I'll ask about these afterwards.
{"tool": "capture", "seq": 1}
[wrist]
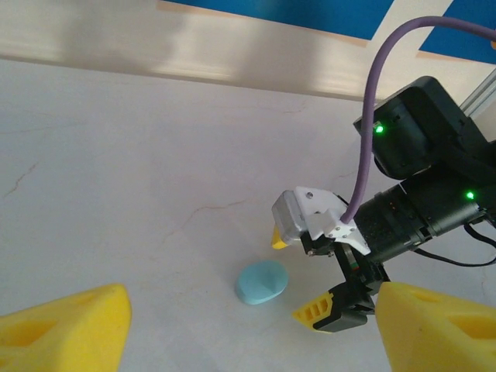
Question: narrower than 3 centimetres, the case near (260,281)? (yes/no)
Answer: no

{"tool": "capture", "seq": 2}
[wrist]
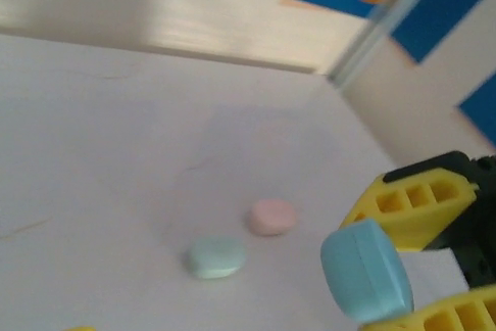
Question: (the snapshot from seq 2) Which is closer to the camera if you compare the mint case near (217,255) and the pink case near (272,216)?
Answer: the mint case

